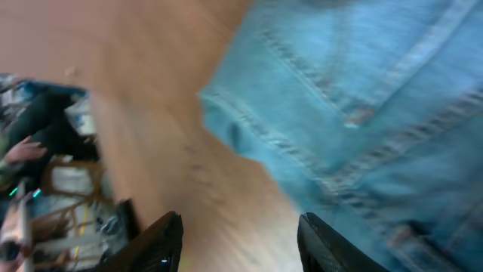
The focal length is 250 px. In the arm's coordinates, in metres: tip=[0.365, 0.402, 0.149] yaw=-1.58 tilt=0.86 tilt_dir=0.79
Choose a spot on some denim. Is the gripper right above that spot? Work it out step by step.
Denim: pixel (341, 95)
Going straight down, the gripper lands at: (351, 193)
Error right in the picture ≈ -0.005 m
Error up in the picture ≈ 0.088 m
Picture right, in the arm's axes = (cos(yaw), sin(yaw)) = (cos(-1.58), sin(-1.58)) = (-0.009, -1.000)
Picture up, in the arm's axes = (-sin(yaw), cos(yaw)) = (1.000, -0.009)
Move = error right × picture right + error up × picture up = -0.005 × (-0.009, -1.000) + 0.088 × (1.000, -0.009) = (0.088, 0.004) m
New position = tip + move = (0.365, 0.402) + (0.088, 0.004) = (0.453, 0.406) m
Length of the move = √(0.088² + 0.004²) = 0.088 m
Lined up (within 0.02 m)? 0.088 ≥ 0.02, so no
